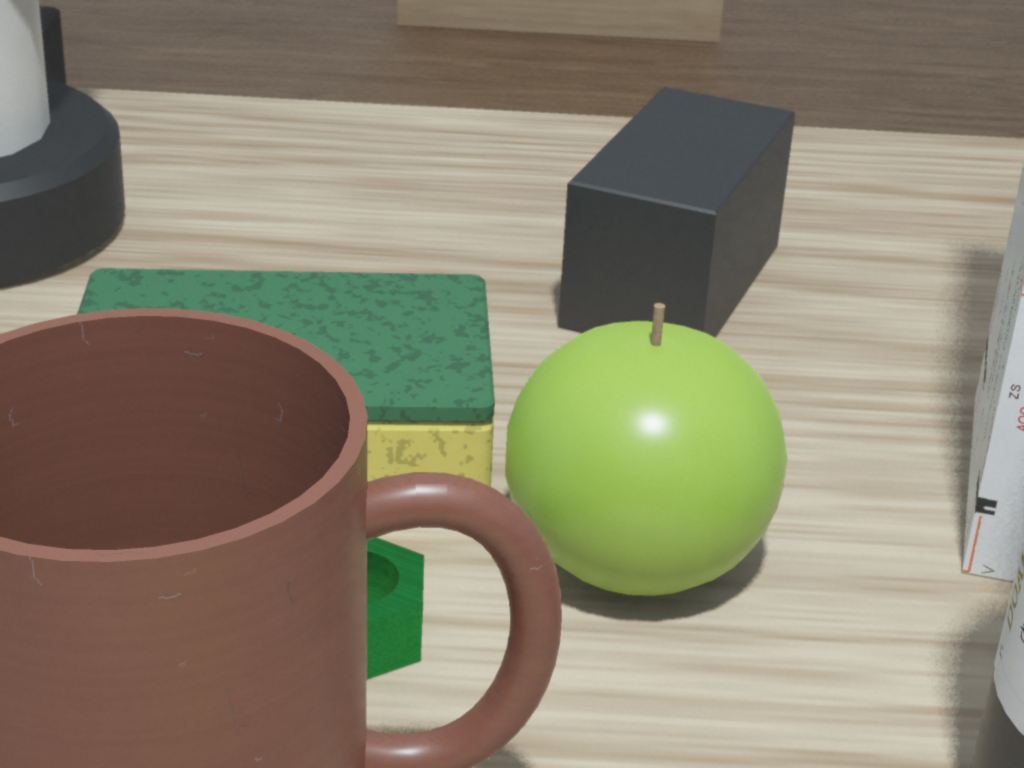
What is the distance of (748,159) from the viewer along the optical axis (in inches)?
21.51

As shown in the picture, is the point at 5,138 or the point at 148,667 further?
the point at 5,138

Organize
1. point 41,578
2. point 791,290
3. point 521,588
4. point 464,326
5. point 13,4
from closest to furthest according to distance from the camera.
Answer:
point 41,578 < point 521,588 < point 464,326 < point 13,4 < point 791,290

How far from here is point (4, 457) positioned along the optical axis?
13.17 inches

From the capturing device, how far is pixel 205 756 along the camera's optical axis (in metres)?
0.293

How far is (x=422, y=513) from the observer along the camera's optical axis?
1.029 feet

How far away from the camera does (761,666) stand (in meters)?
0.416

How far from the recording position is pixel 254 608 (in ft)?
0.931

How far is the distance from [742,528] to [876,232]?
24.0 centimetres

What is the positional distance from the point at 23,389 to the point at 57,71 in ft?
4.508

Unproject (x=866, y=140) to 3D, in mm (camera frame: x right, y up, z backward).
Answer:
(138, 95, -694)

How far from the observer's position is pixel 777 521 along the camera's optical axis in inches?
18.39

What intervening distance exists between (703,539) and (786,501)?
75 millimetres

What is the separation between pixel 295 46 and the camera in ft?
8.721

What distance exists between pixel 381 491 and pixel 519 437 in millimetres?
109

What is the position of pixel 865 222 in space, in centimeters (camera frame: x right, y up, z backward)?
(12.5, 5.7, -62.9)

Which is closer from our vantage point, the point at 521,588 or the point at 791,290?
the point at 521,588
